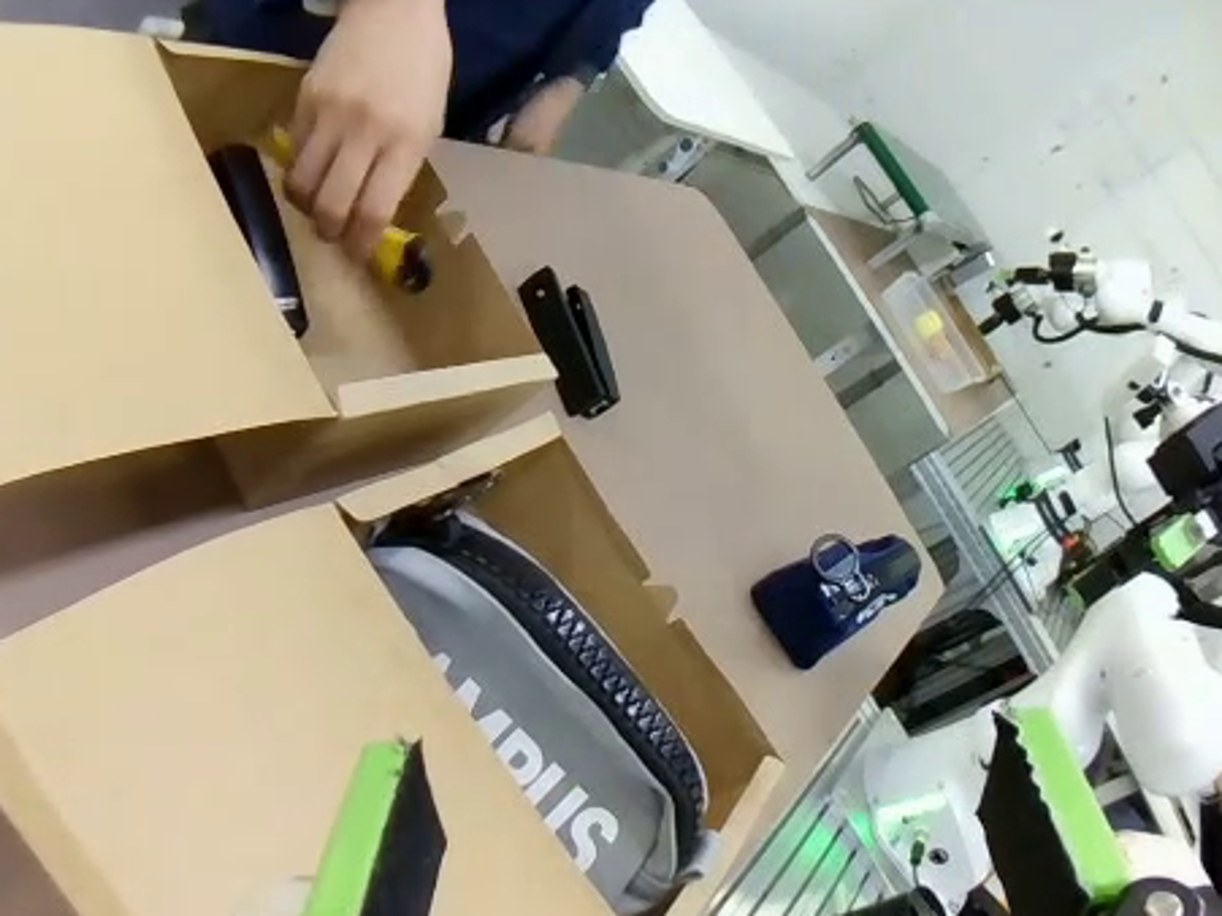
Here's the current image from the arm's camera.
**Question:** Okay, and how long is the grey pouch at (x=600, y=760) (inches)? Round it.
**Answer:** 8 in

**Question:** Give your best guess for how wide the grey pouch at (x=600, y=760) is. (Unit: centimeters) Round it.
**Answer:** 6 cm

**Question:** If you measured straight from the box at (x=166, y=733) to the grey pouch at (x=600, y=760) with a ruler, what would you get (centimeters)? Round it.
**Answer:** 19 cm

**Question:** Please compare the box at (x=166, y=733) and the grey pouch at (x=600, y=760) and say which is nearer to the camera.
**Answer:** the box

